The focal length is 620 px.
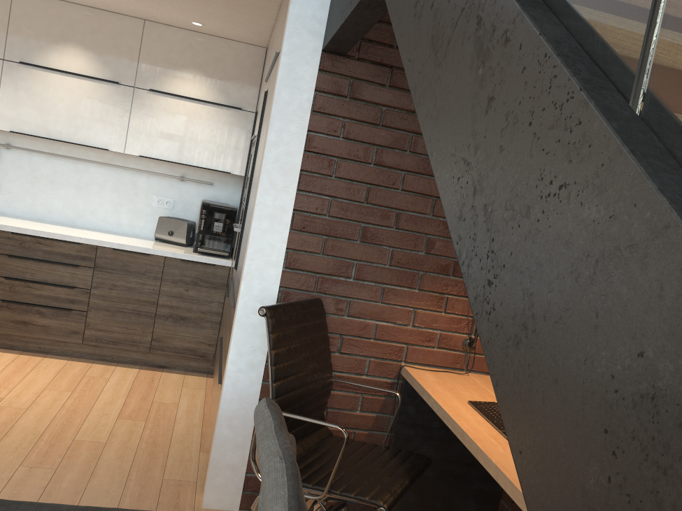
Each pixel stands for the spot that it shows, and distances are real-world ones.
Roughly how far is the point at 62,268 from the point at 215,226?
1.05 metres

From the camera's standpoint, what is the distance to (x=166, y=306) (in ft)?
14.2

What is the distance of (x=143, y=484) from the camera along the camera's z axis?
9.18 ft

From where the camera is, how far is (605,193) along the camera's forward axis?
1.61 feet

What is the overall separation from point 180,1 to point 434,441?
2.87 m

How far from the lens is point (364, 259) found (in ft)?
8.81

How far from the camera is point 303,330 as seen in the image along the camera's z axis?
2.42 meters

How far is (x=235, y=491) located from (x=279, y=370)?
2.67ft

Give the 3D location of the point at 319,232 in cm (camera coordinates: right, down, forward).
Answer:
(-9, -10, 264)

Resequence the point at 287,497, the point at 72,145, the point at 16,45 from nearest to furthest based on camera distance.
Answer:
the point at 287,497 < the point at 16,45 < the point at 72,145

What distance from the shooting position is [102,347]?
14.2 feet

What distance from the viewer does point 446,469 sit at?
2.85 meters

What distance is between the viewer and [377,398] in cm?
277

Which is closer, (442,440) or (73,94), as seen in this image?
(442,440)

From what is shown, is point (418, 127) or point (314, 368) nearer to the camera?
point (314, 368)

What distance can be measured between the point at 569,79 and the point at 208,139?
13.7 ft

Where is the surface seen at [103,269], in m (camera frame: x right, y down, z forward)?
(-1.62, 0.10, 4.24)

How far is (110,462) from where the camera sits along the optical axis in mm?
2940

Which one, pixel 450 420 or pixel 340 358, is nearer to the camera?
pixel 450 420

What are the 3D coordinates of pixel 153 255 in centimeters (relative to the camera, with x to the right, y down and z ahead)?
(-129, 0, 428)

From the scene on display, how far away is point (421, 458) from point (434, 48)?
1.84 m

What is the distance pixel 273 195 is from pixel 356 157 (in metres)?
0.39

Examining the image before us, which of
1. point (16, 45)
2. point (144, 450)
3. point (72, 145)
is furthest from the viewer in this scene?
point (72, 145)
